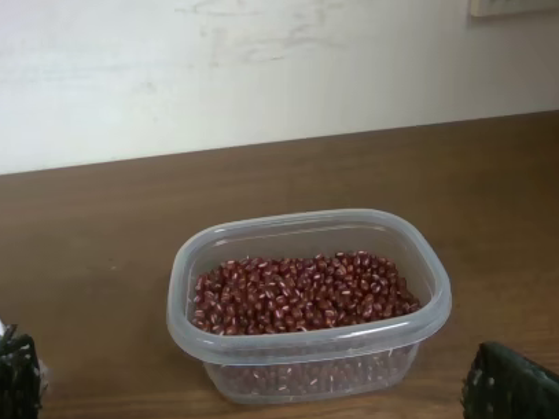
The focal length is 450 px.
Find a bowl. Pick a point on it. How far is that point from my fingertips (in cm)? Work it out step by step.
Where the fingertips would meet: at (257, 360), depth ≈ 9.5 cm
Bowl: at (339, 361), depth ≈ 24.3 cm
Forward = object depth - fingertip depth = 24.3 - 9.5 = 14.8 cm
Right of the fingertips ≈ 4.5 cm
Down from the fingertips ≈ 5.5 cm
Total distance = √(forward² + right² + down²) = √(14.8² + 4.5² + 5.5²) = 16.4 cm
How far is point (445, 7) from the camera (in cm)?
55.0
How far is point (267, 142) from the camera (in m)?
0.626
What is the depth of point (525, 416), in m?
0.077
